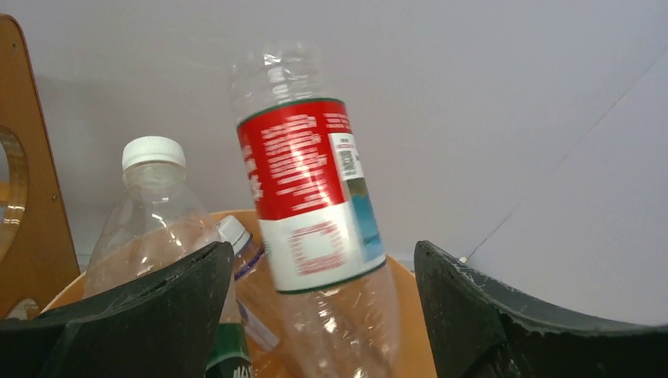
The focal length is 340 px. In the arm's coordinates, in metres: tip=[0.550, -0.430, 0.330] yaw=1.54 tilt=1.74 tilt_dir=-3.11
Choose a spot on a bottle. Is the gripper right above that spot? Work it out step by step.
Bottle: at (325, 253)
Where the gripper would land: (300, 291)
Gap right in the picture ~ 0.008 m
Gap up in the picture ~ 0.013 m
Picture right, in the arm's axes = (cos(yaw), sin(yaw)) = (cos(1.54), sin(1.54)) = (0.031, 1.000)
Picture up, in the arm's axes = (-sin(yaw), cos(yaw)) = (-1.000, 0.031)
Move = gap right * picture right + gap up * picture up = 0.008 * (0.031, 1.000) + 0.013 * (-1.000, 0.031) = (-0.013, 0.008) m
Target = tip + move = (0.550, -0.430) + (-0.013, 0.008) = (0.537, -0.422) m
Length of the move = sqrt((-0.013)**2 + 0.008**2) = 0.015 m
Lined up (within 0.02 m)? 0.015 < 0.02, so yes
